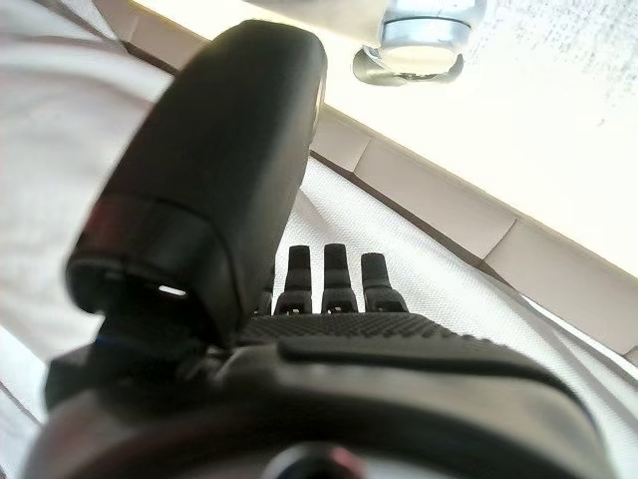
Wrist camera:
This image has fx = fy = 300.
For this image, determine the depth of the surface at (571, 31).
48.8 cm
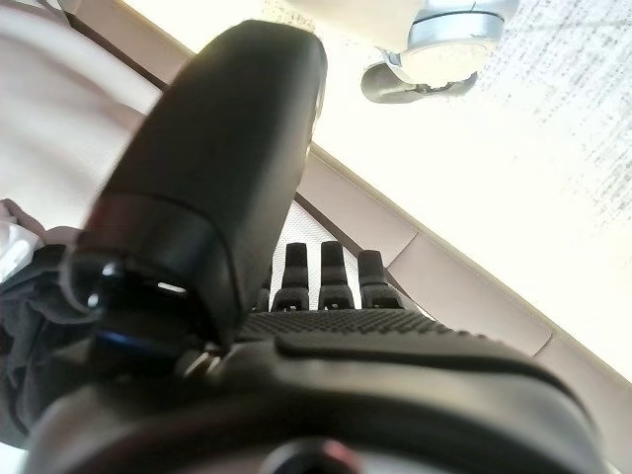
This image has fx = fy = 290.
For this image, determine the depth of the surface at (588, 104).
51.0 cm
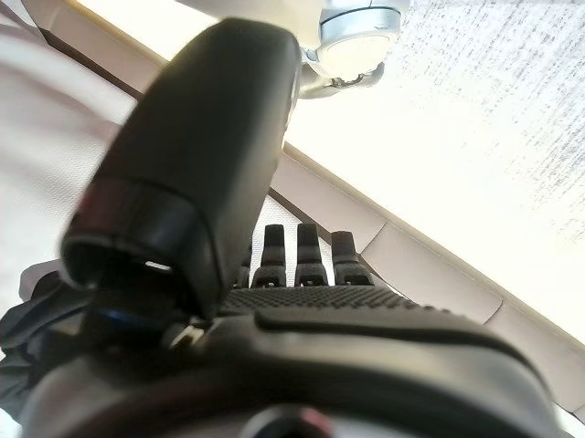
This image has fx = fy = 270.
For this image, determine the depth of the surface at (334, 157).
69.5 cm
